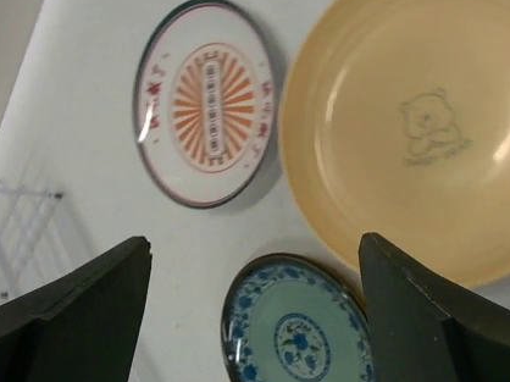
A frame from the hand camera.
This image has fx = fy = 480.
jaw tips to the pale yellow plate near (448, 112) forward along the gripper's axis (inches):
6
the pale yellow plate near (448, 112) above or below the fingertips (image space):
above
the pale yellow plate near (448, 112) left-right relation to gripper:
right
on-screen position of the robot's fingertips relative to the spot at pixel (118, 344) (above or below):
above
